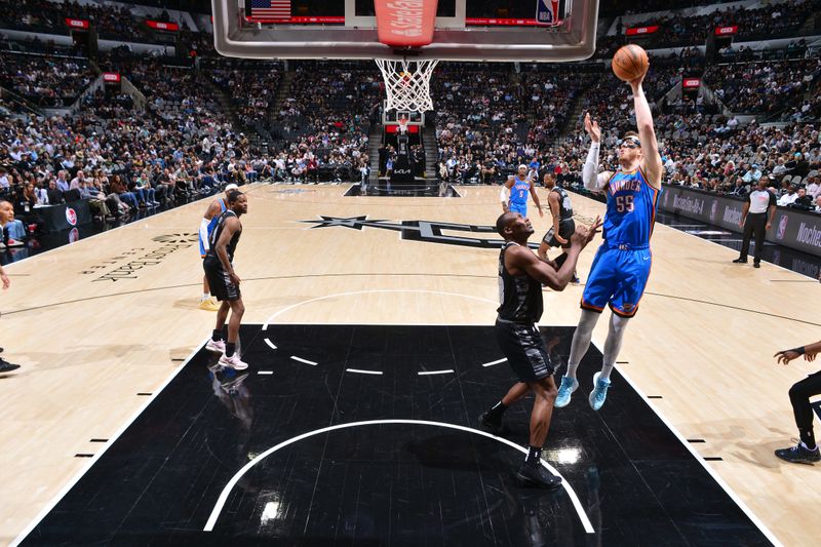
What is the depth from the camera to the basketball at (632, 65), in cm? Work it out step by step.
Edge pixels: (630, 44), (630, 83)
Physical size across the line of sight ≈ 27.5 cm
Size in pixels = 83 - 44 = 39 px
Focal length ≈ 600 px
Distance = focal length · physical size / size in pixels = 600 · 27.5 / 39 = 423.1 cm
